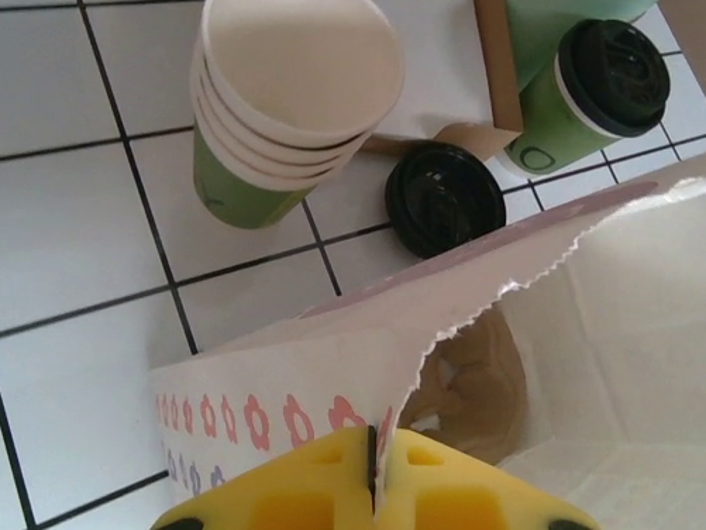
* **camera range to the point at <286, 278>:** 0.365 meters
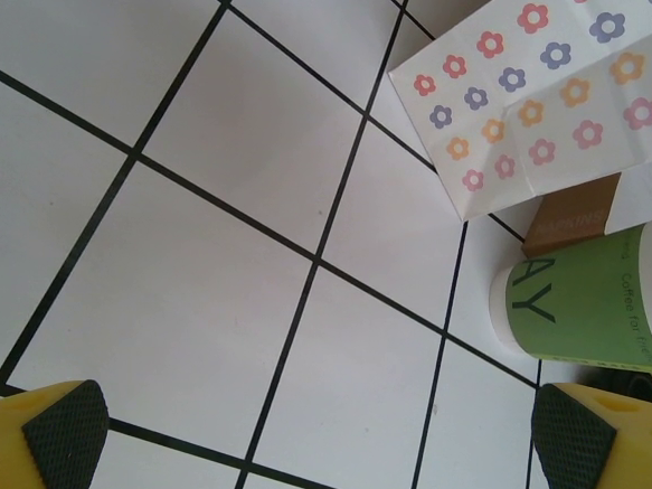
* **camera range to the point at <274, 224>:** 0.218 meters
